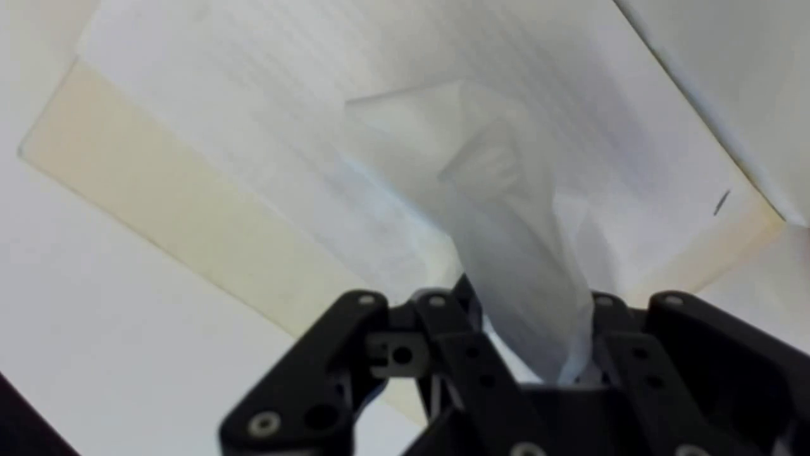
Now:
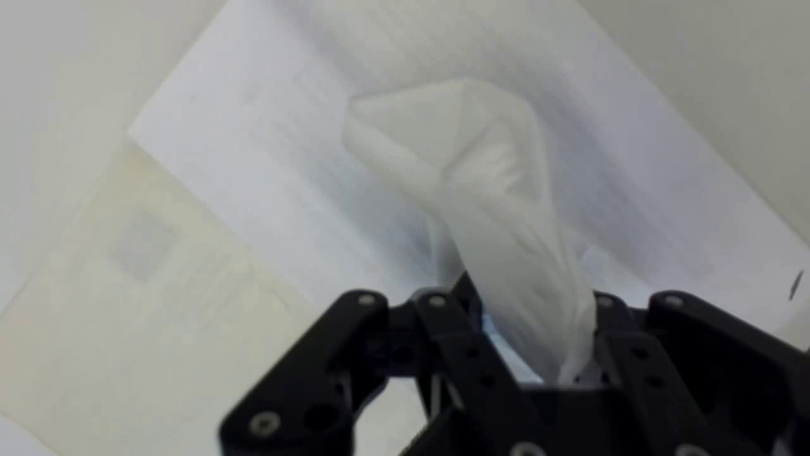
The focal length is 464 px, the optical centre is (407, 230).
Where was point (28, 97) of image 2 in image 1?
out of view
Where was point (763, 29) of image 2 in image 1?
out of view
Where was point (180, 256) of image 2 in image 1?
[254, 35]
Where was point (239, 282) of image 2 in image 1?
[318, 70]
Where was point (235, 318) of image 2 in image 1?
[312, 111]
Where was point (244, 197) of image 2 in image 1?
out of view
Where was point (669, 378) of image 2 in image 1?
on the gripper
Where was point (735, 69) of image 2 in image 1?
out of view
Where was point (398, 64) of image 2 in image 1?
out of view
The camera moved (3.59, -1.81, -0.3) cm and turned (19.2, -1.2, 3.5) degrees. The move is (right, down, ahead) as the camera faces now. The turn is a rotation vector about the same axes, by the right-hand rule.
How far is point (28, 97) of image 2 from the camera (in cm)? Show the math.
Same point in image 1: out of view, so can't triangulate
Estimated depth ≈ 17.8 cm
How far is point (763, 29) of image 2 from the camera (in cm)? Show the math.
Same point in image 1: out of view, so can't triangulate
Estimated depth ≈ 16.5 cm
